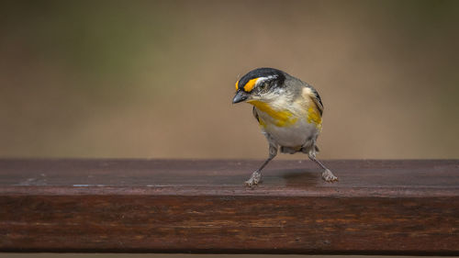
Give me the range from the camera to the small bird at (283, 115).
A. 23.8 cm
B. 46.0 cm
B
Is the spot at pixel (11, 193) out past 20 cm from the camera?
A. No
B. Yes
B
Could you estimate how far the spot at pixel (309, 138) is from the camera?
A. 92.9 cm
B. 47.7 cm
B
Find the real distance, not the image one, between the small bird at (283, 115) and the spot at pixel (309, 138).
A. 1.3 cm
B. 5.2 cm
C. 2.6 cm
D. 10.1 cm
C
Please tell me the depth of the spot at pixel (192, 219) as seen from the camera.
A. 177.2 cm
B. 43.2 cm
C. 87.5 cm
B
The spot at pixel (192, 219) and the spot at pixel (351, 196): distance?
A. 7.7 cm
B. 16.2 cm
A
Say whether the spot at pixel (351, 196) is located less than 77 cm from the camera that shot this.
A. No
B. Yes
B
